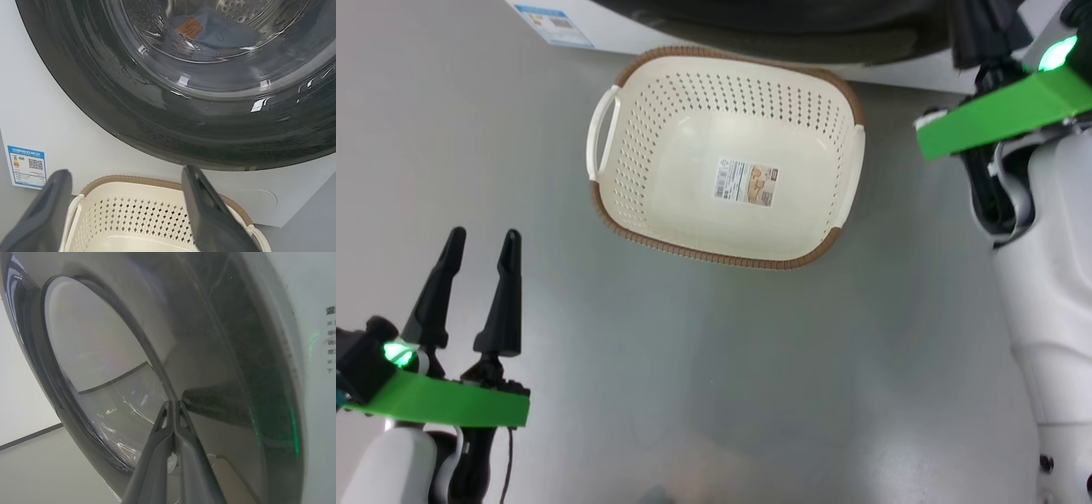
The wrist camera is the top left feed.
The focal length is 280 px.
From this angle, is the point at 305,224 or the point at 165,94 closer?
the point at 165,94

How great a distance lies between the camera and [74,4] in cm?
29.8

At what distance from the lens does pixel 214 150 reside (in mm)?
404

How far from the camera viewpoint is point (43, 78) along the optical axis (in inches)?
14.79

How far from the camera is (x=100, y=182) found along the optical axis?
464mm

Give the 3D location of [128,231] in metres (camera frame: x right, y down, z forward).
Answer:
(-0.077, 0.205, 0.530)

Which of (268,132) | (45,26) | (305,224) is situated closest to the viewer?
(45,26)

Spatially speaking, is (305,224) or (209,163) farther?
(305,224)

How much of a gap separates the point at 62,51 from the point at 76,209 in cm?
23.9

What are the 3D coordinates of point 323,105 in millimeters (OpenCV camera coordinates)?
(195, -27, 374)

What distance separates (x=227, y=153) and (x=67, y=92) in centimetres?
23.8

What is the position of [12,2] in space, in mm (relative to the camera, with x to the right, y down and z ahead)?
(-188, -152, 314)

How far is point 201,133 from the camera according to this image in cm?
39.5

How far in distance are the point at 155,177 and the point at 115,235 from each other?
5.56 inches

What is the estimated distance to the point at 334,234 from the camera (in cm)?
65.5

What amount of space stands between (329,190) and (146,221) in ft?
1.715

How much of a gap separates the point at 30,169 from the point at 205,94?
34.9 cm

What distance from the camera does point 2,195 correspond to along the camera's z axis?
52.4 cm

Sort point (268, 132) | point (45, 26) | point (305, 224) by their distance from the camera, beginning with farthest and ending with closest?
1. point (305, 224)
2. point (268, 132)
3. point (45, 26)

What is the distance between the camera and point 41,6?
11.22 inches

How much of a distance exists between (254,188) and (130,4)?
1.252 ft

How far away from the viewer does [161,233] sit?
53.8 cm
